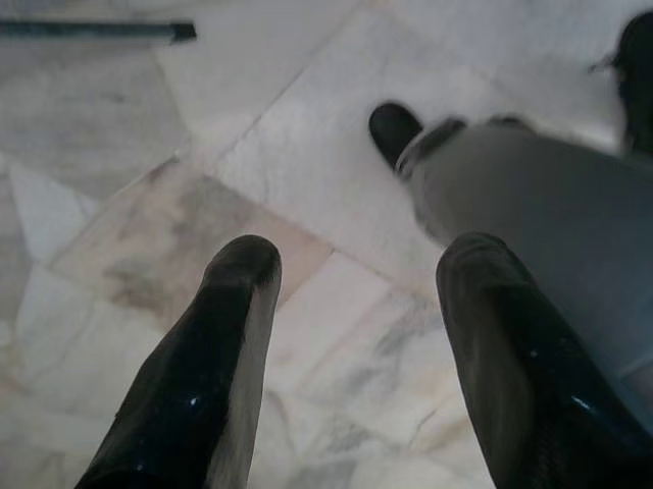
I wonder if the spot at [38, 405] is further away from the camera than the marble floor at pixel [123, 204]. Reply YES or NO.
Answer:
YES.
